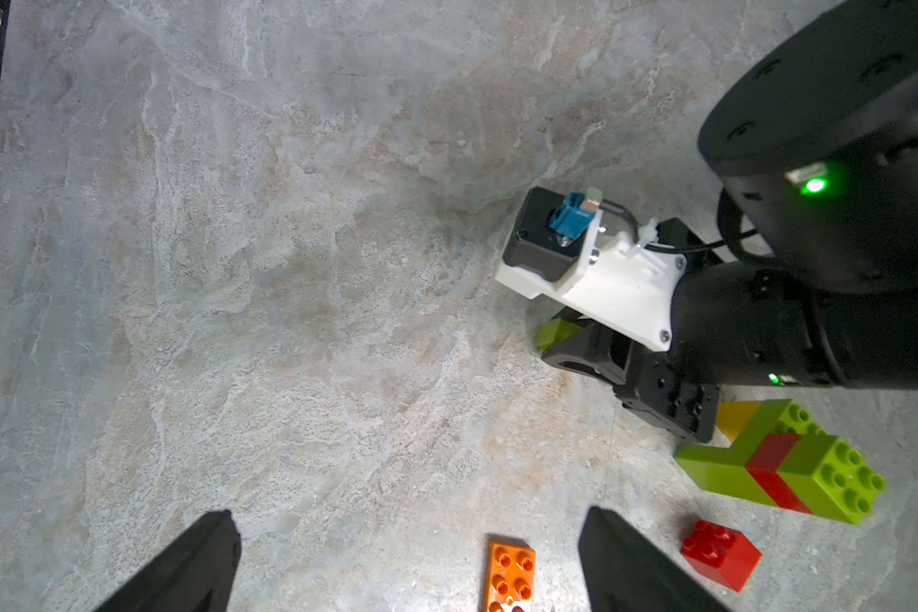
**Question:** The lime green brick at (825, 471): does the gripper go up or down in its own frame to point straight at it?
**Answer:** Down.

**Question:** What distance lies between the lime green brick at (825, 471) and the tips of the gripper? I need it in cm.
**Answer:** Approx. 26.0 cm.

